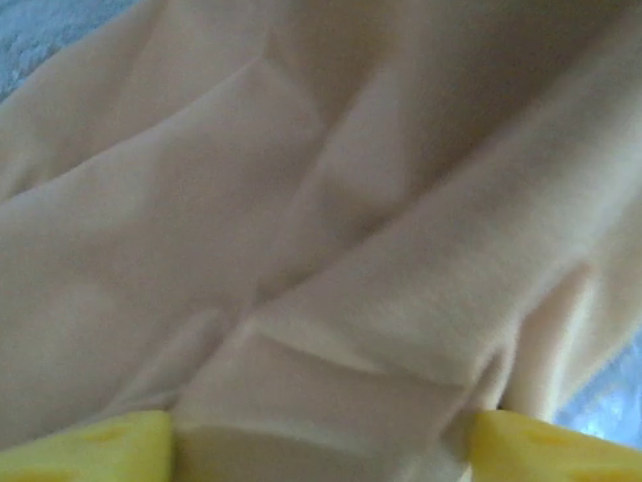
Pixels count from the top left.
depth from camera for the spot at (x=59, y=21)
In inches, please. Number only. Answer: 6.5
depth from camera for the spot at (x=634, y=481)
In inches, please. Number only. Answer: 2.7
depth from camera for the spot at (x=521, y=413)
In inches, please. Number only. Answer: 4.2
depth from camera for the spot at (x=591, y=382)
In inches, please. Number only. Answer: 5.9
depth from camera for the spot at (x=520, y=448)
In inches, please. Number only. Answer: 2.9
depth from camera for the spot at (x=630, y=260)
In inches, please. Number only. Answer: 4.0
